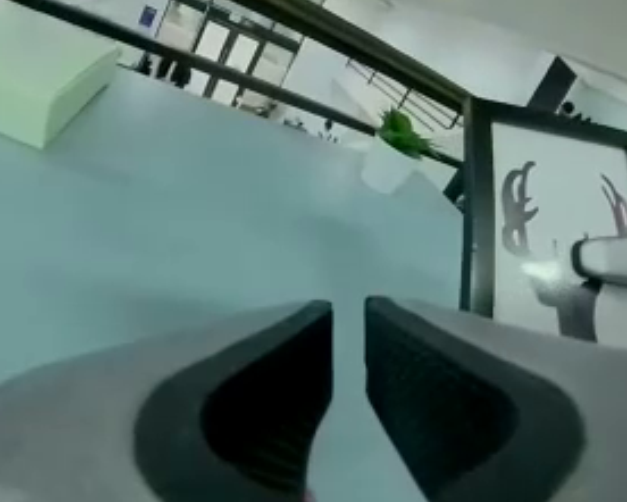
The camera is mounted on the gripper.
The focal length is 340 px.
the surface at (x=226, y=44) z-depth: 5.777 m
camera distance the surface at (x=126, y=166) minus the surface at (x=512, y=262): 0.171 m
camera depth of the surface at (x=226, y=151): 0.502 m
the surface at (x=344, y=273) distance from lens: 0.418 m
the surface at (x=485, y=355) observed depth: 0.076 m
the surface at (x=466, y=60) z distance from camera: 4.209 m
